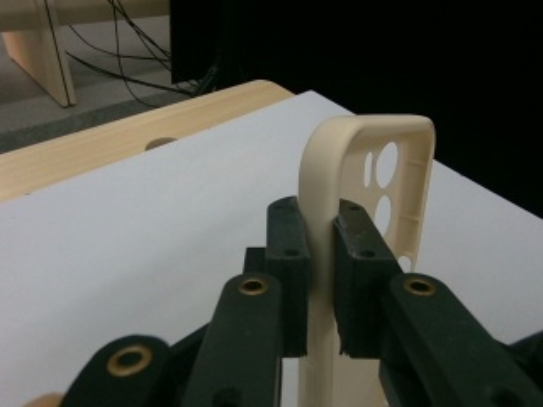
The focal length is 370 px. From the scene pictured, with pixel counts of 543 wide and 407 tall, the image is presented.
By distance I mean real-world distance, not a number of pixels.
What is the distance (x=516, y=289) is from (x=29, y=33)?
183.0cm

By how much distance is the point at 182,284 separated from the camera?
28.3cm

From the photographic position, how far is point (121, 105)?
1.67m

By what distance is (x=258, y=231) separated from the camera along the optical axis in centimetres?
33.3

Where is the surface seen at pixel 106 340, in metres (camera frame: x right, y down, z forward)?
(-0.108, 0.090, 0.244)

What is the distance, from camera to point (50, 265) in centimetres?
27.8

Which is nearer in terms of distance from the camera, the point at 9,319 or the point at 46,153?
the point at 9,319

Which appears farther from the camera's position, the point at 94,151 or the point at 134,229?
the point at 94,151

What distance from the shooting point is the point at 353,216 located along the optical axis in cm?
9.8

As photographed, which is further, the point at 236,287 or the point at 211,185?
the point at 211,185

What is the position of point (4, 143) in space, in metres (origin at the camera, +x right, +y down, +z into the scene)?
(-0.976, -0.221, 1.368)

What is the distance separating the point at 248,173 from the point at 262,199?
41 mm

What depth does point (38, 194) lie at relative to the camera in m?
0.33

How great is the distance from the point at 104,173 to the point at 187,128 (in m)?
0.14

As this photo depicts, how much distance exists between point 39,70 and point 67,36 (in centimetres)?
51.3

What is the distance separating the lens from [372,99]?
105.2 cm

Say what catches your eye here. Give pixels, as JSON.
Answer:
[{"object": "case", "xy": [365, 204]}]

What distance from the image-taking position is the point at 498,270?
13.36 inches
